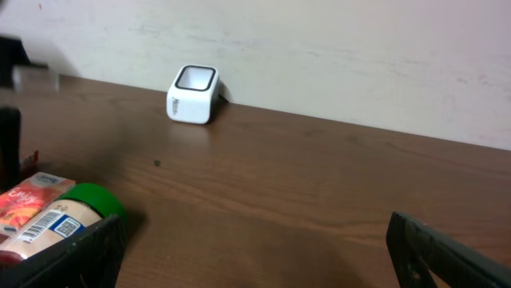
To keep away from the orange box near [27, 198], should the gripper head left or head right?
Right.
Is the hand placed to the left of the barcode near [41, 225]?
No.
